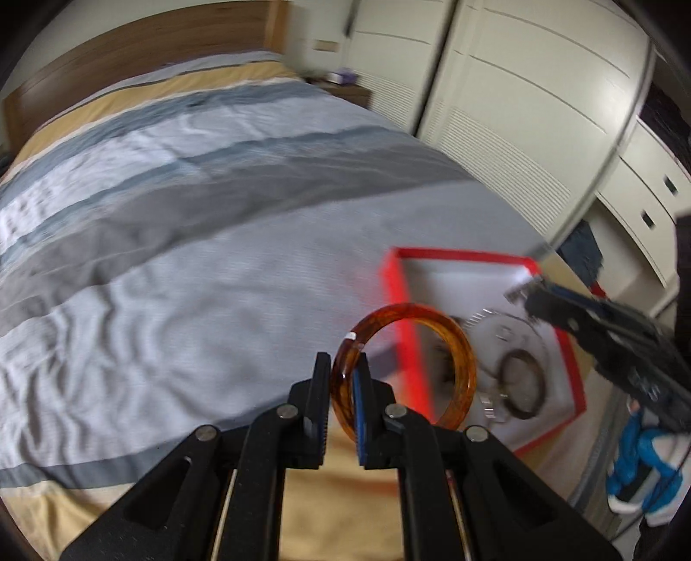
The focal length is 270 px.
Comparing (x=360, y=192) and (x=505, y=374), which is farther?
(x=360, y=192)

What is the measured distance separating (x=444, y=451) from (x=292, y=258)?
22.3 centimetres

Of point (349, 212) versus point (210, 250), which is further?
point (349, 212)

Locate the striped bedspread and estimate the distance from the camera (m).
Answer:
(182, 242), 0.249 m

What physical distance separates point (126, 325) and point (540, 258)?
56.4 cm

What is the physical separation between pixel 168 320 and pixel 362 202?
0.265 metres

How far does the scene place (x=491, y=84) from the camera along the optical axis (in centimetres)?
75.6

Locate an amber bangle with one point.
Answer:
[404,365]

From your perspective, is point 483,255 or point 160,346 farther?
point 483,255

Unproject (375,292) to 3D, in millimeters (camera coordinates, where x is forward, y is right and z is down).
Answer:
(252, 32, 2)

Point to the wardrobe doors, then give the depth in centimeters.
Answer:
(518, 108), 71.3 centimeters

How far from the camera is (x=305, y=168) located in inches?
14.52

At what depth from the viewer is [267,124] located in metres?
0.495

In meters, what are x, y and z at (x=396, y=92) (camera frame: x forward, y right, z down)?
(1.205, 0.318, -1.154)

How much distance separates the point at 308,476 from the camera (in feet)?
0.496

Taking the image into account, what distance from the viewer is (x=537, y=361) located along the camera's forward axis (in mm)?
237

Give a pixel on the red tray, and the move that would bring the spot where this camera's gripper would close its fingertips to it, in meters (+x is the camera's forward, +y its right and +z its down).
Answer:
[396, 285], offset (0.098, 0.047, -0.039)

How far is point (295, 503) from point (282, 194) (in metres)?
0.326

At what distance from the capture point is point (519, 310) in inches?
10.78

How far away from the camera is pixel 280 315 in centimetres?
22.1

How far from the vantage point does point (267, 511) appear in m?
0.040
